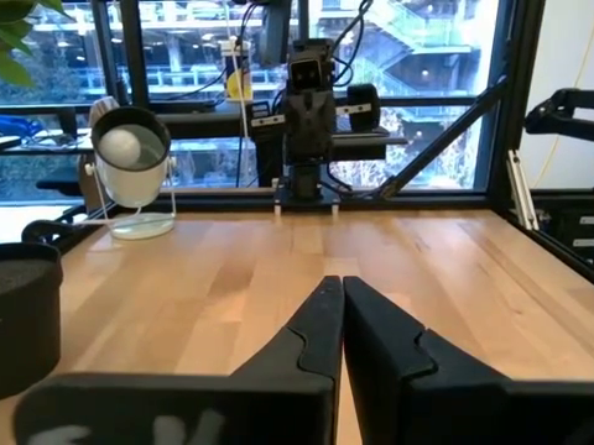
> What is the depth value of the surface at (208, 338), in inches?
16 in.
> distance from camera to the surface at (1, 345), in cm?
30 cm.
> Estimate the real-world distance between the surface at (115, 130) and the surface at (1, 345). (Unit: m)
0.38 m.
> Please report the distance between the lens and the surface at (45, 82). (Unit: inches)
105 in.
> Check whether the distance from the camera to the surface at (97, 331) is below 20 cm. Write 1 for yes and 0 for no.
0
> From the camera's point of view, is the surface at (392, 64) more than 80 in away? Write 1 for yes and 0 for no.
1
